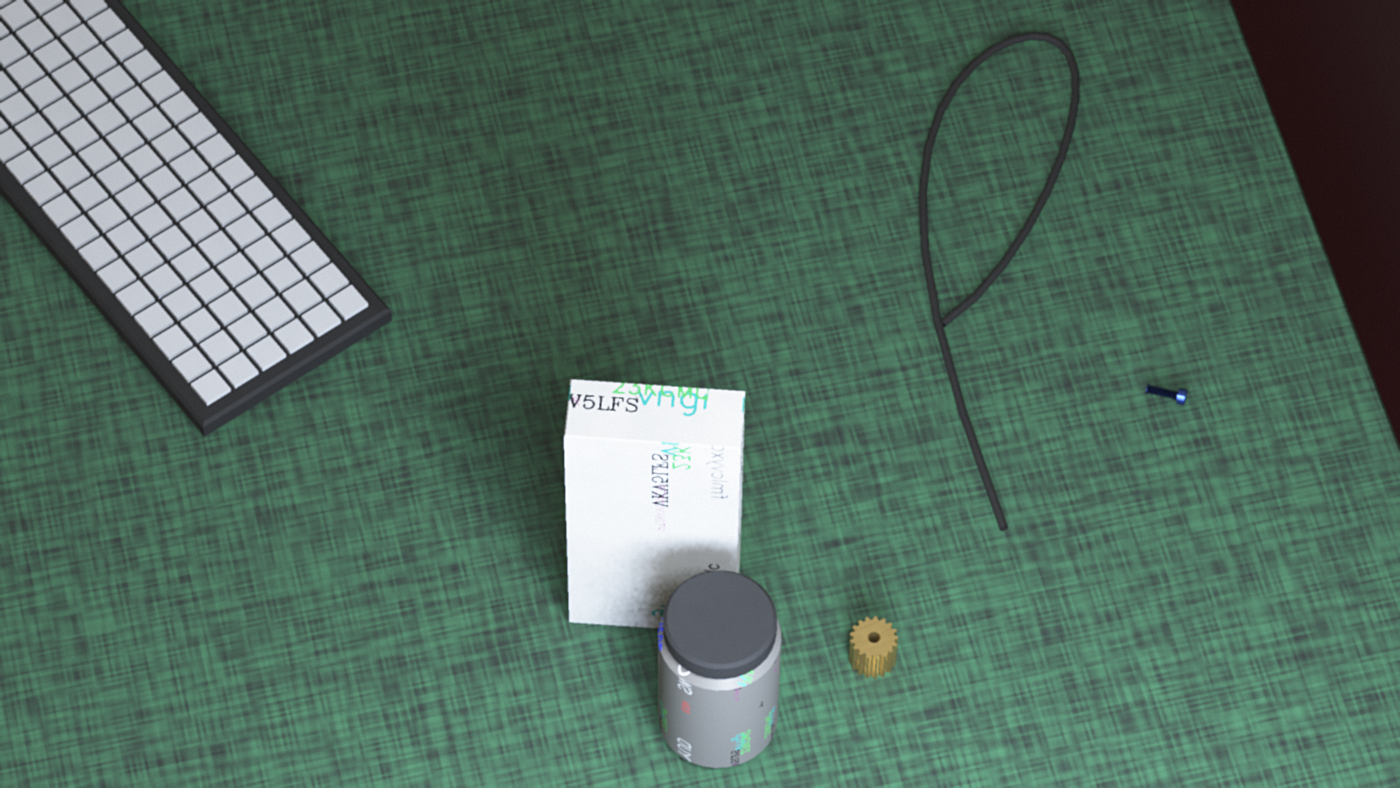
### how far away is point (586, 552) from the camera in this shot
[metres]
About 2.69 m

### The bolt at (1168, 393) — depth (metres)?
About 2.83 m

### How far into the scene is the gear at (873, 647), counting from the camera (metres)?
About 2.72 m

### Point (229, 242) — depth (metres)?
About 2.87 m

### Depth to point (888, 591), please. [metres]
About 2.77 m

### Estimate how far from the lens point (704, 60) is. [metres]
About 2.96 m

